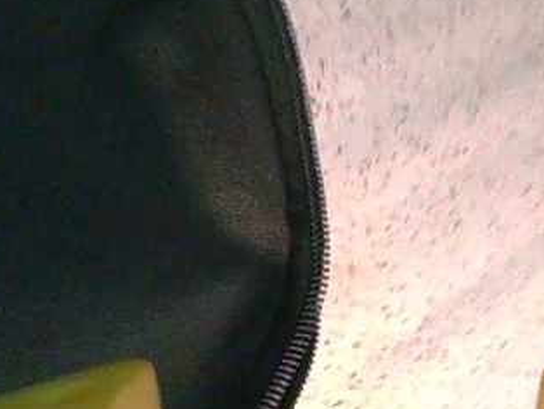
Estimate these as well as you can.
range to the spot at pixel (302, 338) (cm): 16
depth at the spot at pixel (342, 397) (cm): 25
farther object (the spot at pixel (472, 396) | the spot at pixel (272, 80)): spot at pixel (472, 396)
3D dist the spot at pixel (272, 80) to the spot at pixel (302, 338) (cm): 6
dist the spot at pixel (257, 300) to the spot at pixel (342, 397) (cm): 11
lens-to-spot at pixel (408, 240) distance (cm): 28
